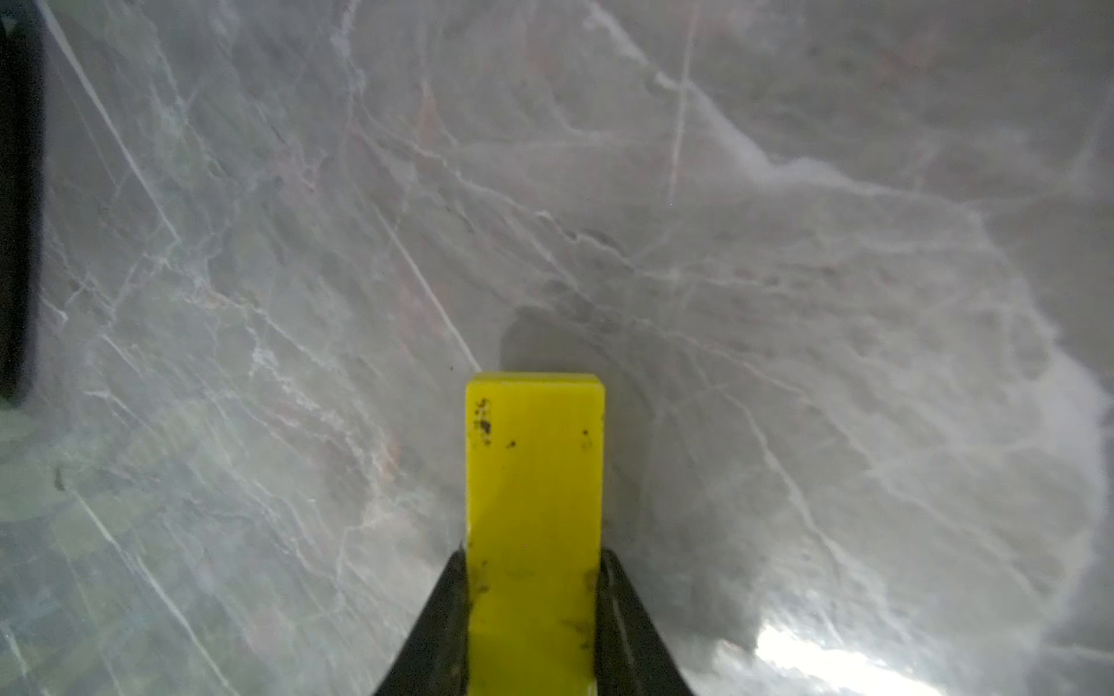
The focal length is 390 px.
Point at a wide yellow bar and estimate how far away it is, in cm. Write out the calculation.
Location: (535, 416)
Opposite edges: (466, 534), (600, 534)
Size in pixels = 600 - 466 = 134 px
Actual size: about 2.6 cm
Distance from the camera = focal length * actual size / size in pixels = 390 * 2.6 / 134 = 7.6 cm
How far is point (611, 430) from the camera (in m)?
0.092
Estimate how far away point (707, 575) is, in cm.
8.9
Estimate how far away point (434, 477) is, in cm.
10.6
